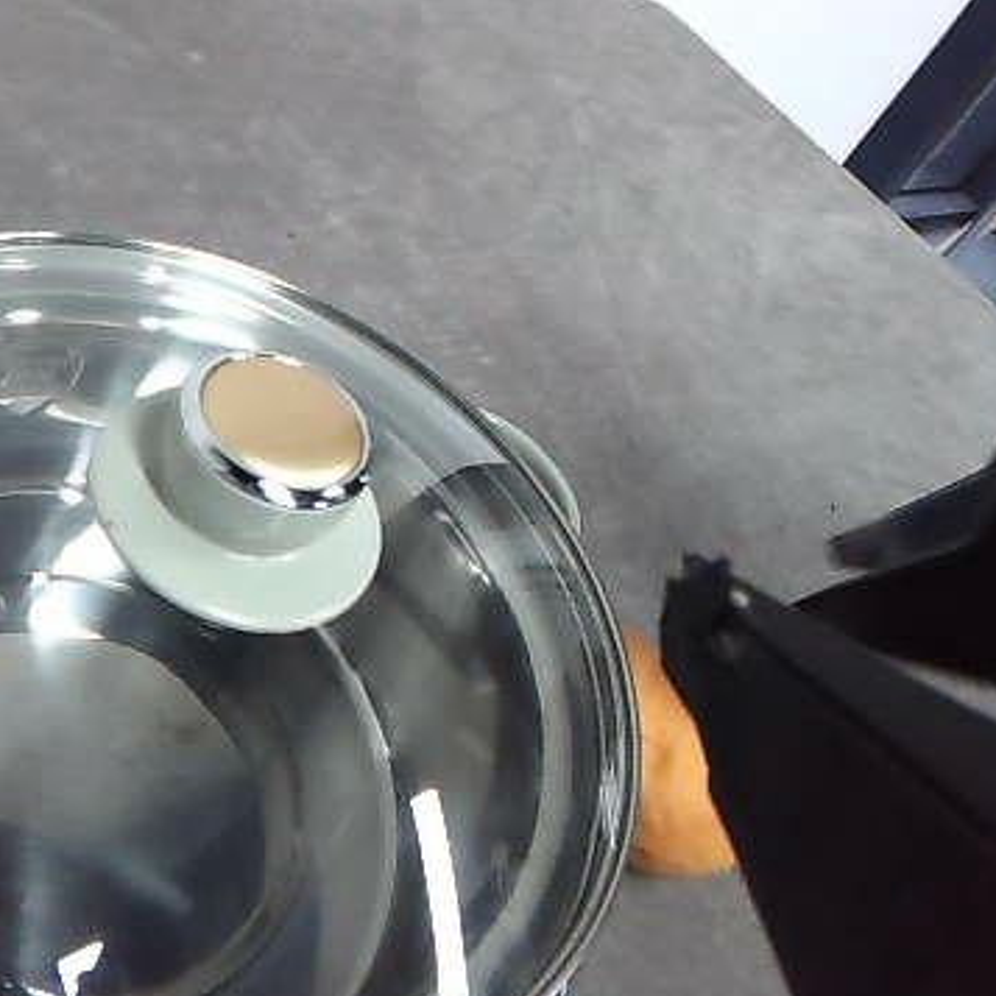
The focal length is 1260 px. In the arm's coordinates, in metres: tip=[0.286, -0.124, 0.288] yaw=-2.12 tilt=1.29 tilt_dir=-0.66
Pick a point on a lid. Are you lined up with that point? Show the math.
Lid: pixel (112, 595)
Where the gripper would land, going straight down: below the image
Gap right in the image ≈ 0.010 m
Gap up in the image ≈ 0.188 m
Image right, in the arm's axes = (cos(yaw), sin(yaw)) = (cos(-2.12), sin(-2.12)) = (-0.522, -0.853)
Image up, in the arm's axes = (-sin(yaw), cos(yaw)) = (0.853, -0.522)
Move = gap right * image right + gap up * image up = 0.010 * (-0.522, -0.853) + 0.188 * (0.853, -0.522) = (0.155, -0.107) m
Goal = tip + move = (0.286, -0.124) + (0.155, -0.107) = (0.441, -0.231) m
Distance to move = sqrt(0.155^2 + (-0.107)^2) = 0.188 m
Lined up (within 0.02 m)? 0.188 >= 0.02, so no
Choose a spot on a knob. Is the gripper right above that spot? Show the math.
Knob: pixel (255, 472)
Where the gripper would land, going straight down: below the image
Gap right in the image ≈ 0.014 m
Gap up in the image ≈ 0.102 m
Image right, in the arm's axes = (cos(yaw), sin(yaw)) = (cos(-2.12), sin(-2.12)) = (-0.522, -0.853)
Image up, in the arm's axes = (-sin(yaw), cos(yaw)) = (0.853, -0.522)
Move = gap right * image right + gap up * image up = 0.014 * (-0.522, -0.853) + 0.102 * (0.853, -0.522) = (0.080, -0.065) m
Goal = tip + move = (0.286, -0.124) + (0.080, -0.065) = (0.366, -0.189) m
Distance to move = sqrt(0.080^2 + (-0.065)^2) = 0.103 m
Lined up (within 0.02 m)? 0.103 >= 0.02, so no
